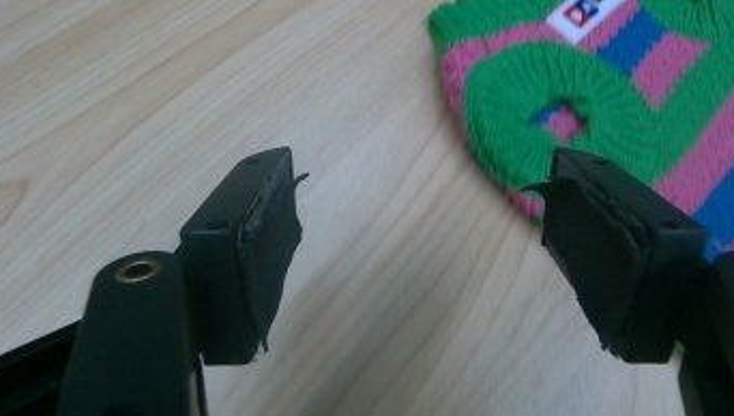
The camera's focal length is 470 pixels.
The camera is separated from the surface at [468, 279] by 13 cm.
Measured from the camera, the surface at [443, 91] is 16 cm away.
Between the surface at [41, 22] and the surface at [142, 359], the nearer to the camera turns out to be the surface at [142, 359].
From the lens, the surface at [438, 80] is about 16 cm away.
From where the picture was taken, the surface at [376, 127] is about 15 cm away.
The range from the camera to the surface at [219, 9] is 16 cm.
